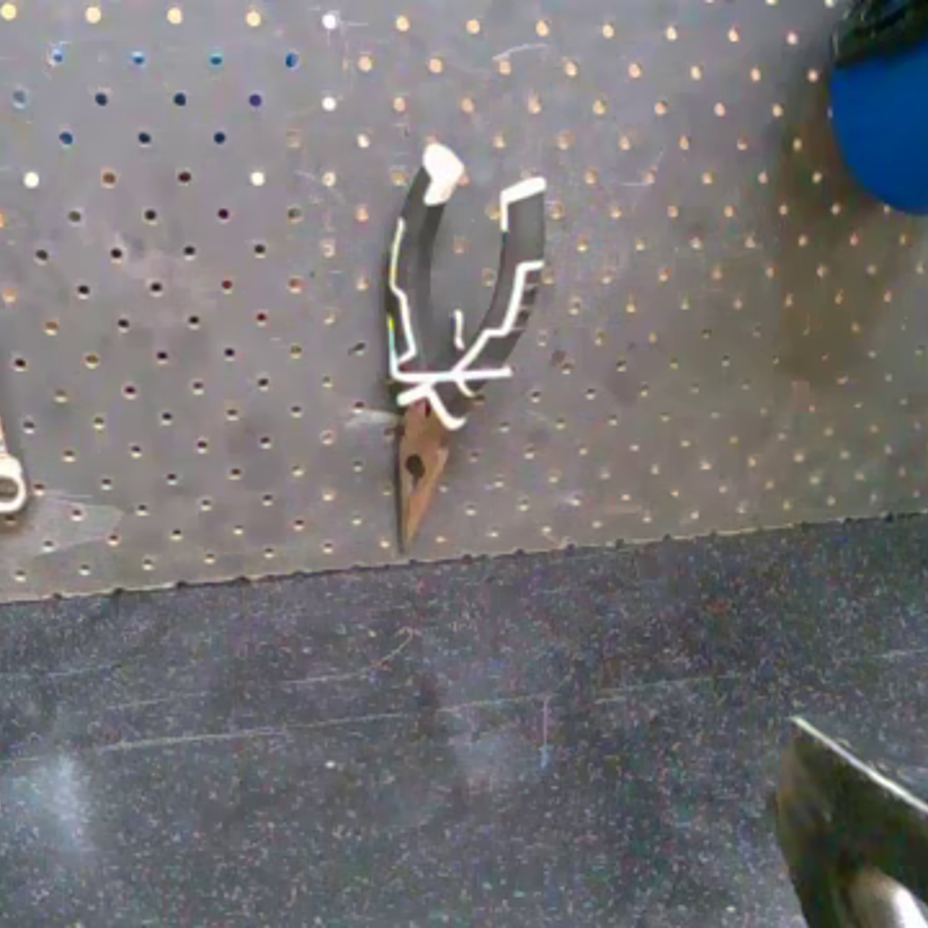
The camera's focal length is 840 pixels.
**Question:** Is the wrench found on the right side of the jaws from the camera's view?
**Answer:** no

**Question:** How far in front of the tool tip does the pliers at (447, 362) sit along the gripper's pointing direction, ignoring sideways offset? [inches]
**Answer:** about 10.1 inches

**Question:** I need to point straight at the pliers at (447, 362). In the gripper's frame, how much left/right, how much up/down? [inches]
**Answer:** right: 0.9 inches and down: 1.6 inches

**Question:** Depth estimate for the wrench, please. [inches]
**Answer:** about 13.2 inches

